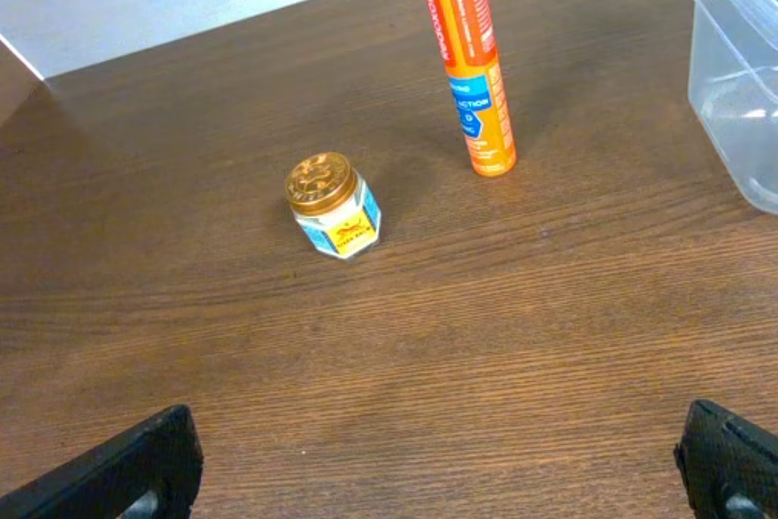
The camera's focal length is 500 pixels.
Query: Is the jar sitting left or right of the fingertips? Tell me briefly.
Result: The jar? left.
Query: Before grasping, in my camera's picture, do I need to go up or down to point straight at the orange tube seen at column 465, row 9? Answer in a sentence.
Result: Camera frame says up.
Query: With 10 centimetres more along my pointing direction, would I still be short of the orange tube? Reply YES or NO.
Result: YES.
Query: gripper to the orange tube: go left or go right? Tell me briefly.
Result: Looks like right.
Query: Distance of the jar from the lens, in centimeters? No need to be exact. Tell me briefly.
Result: Around 26 centimetres.
